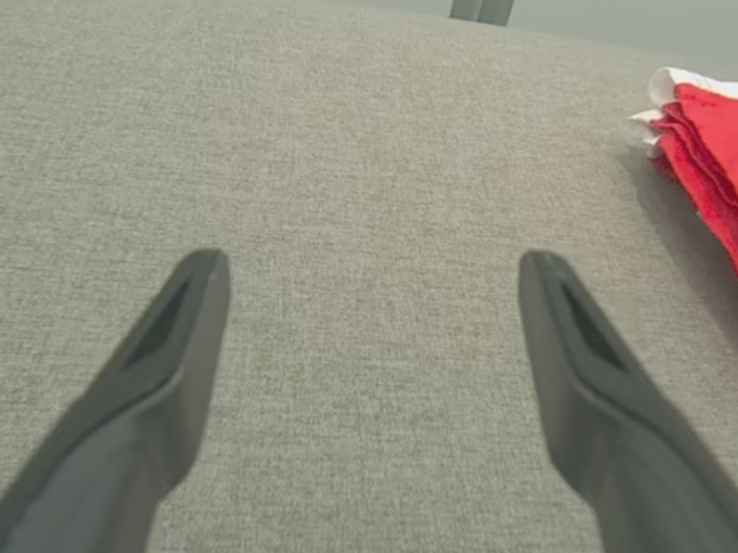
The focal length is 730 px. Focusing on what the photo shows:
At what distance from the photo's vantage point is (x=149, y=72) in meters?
0.305

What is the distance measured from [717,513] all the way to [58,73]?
0.292 meters

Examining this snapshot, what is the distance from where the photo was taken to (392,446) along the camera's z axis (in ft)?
0.633

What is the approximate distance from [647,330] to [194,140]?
174 millimetres

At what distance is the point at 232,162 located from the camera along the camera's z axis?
10.46 inches

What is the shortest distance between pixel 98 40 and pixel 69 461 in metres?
0.290

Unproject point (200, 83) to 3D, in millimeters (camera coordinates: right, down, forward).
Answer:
(-72, -82, 305)

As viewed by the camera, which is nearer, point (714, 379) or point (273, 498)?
point (273, 498)

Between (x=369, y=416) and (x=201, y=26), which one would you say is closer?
(x=369, y=416)

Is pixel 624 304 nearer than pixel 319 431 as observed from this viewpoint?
No

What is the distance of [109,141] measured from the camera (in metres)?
0.262

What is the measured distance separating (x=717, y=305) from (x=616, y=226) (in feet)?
0.151

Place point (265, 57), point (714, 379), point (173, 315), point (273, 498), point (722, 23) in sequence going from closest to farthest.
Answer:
point (173, 315)
point (273, 498)
point (714, 379)
point (265, 57)
point (722, 23)

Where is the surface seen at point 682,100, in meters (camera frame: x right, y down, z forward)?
(0.126, -0.071, 0.289)

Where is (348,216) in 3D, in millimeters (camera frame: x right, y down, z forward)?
(-7, -21, 256)

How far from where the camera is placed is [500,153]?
30.5 centimetres

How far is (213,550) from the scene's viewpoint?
0.167m

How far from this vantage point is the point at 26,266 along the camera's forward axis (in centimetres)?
21.1

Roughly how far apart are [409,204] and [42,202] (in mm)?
126

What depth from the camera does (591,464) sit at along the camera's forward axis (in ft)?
0.283

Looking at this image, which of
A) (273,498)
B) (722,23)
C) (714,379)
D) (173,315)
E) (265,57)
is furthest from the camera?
(722,23)

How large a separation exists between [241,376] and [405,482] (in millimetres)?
52

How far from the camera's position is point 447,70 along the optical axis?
35.9 cm
